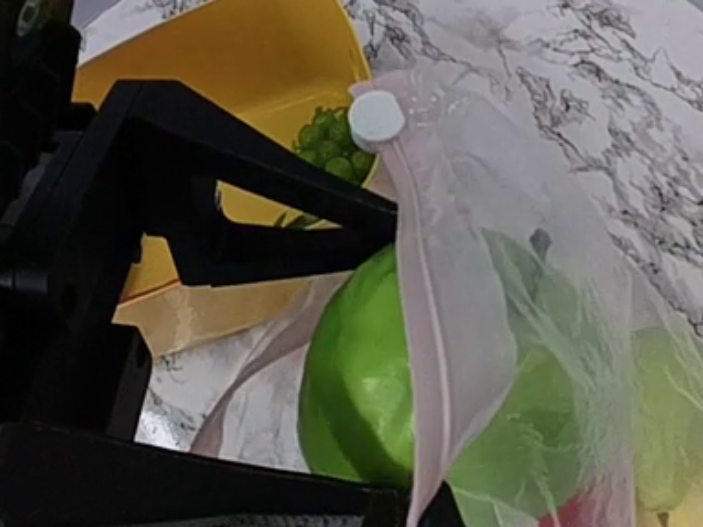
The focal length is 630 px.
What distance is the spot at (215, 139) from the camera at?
153 millimetres
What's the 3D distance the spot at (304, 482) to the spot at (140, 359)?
76 millimetres
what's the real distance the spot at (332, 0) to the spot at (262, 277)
273 millimetres
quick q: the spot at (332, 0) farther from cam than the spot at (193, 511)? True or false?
true
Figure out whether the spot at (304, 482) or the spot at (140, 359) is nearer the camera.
the spot at (304, 482)
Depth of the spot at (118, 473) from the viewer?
101 millimetres
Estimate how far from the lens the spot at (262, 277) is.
186 millimetres
